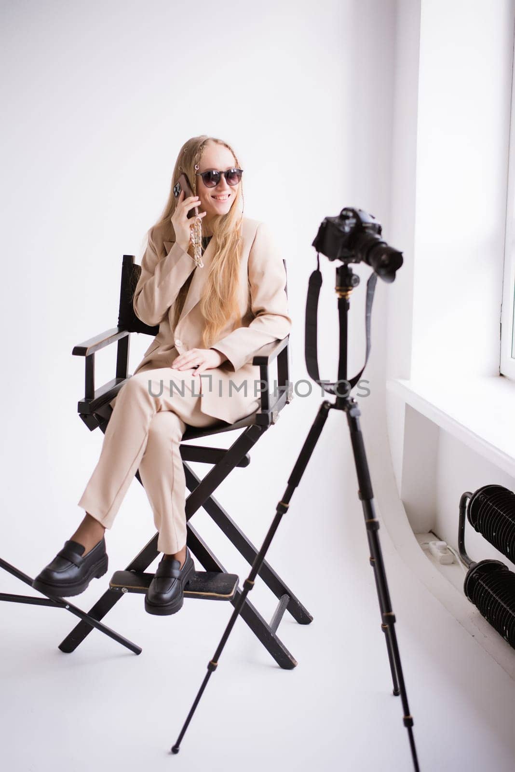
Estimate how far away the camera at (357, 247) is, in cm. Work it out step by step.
Edges: (318, 228), (403, 260)
Physical span ≈ 20.0 cm
Span in the image = √((403 - 318)² + (260 - 228)²) = 91 px
Focal length ≈ 710 px
Distance from the camera = focal length × physical span / span in the image = 710 × 20.0 / 91 = 156.0 cm
